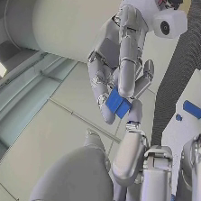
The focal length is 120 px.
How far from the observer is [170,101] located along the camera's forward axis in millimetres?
430

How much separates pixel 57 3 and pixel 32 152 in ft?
4.360

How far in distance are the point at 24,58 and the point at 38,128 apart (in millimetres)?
1170

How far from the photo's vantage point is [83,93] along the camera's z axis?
5.138ft

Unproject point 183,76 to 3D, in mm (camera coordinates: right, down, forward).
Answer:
(275, -76, 360)

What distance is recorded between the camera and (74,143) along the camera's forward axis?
1.188 meters

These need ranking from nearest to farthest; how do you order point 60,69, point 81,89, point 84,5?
1. point 84,5
2. point 81,89
3. point 60,69

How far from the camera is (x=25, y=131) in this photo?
3.927 feet

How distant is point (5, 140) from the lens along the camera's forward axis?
4.649 ft

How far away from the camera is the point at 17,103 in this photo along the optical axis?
1.782 metres

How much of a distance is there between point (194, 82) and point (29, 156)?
1.333 meters

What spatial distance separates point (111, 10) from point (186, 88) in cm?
108.6

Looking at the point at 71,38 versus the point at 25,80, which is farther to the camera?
the point at 25,80

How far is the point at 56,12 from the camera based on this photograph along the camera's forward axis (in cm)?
131.9

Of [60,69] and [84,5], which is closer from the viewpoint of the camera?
[84,5]

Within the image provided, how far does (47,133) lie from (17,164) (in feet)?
1.341

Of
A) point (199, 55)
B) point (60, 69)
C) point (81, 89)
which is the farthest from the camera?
point (60, 69)

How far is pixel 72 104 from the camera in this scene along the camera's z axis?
4.766ft

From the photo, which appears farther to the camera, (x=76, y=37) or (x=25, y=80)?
(x=25, y=80)

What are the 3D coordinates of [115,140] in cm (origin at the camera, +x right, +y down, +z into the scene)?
(15.4, 33.7, 126.9)

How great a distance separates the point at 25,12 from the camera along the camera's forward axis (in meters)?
1.427

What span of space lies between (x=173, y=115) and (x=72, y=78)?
1.494m

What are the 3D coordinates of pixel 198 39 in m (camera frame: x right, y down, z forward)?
(0.287, -0.162, 0.291)
